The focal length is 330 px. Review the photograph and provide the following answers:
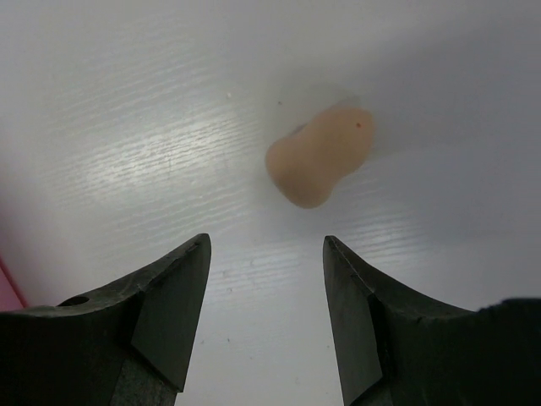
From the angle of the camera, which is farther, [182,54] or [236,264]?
[236,264]

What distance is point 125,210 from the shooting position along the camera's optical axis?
0.204m

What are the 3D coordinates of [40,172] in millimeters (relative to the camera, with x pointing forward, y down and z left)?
(200, -17, 144)

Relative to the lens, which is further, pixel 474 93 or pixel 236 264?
pixel 236 264

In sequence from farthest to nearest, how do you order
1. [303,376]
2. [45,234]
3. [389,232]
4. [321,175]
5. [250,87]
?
[303,376], [45,234], [389,232], [250,87], [321,175]

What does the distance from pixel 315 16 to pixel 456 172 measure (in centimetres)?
11.0

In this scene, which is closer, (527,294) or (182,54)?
(182,54)

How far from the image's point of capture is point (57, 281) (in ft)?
0.744

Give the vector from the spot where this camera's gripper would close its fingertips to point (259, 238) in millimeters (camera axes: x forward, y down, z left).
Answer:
(54, 4, 5)

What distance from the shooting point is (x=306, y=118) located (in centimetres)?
17.6

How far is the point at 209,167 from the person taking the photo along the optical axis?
0.624 feet

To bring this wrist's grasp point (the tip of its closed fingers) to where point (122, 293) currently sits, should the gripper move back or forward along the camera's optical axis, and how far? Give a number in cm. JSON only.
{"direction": "back", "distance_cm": 6.6}

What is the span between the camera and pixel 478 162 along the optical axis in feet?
0.579

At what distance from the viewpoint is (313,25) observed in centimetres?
16.1

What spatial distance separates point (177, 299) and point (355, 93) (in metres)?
0.130

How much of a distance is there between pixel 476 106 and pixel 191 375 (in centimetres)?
25.6

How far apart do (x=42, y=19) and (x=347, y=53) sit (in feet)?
0.518

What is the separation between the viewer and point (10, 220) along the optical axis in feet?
0.699

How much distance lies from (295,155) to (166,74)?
0.275 feet

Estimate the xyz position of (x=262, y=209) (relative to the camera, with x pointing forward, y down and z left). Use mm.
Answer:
(196, 5, 9)

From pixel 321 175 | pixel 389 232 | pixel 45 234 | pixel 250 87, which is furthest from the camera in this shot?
pixel 45 234

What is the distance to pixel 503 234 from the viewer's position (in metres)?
0.189

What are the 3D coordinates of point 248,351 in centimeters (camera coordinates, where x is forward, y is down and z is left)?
(23.4, 10.7, 2.1)

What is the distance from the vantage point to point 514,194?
7.11 inches

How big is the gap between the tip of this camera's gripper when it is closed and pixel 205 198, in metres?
0.064

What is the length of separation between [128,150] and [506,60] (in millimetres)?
204

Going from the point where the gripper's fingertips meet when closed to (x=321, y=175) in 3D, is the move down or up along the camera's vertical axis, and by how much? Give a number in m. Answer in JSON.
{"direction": "up", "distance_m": 0.030}
